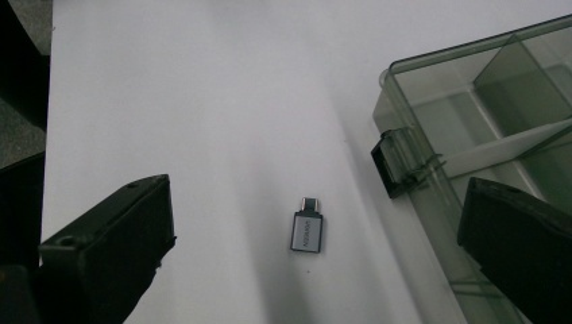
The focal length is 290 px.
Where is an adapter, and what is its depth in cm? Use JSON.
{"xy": [308, 219], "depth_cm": 14.5}
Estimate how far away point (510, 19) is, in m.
0.193
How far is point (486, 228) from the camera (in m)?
0.072
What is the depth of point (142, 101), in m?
0.186
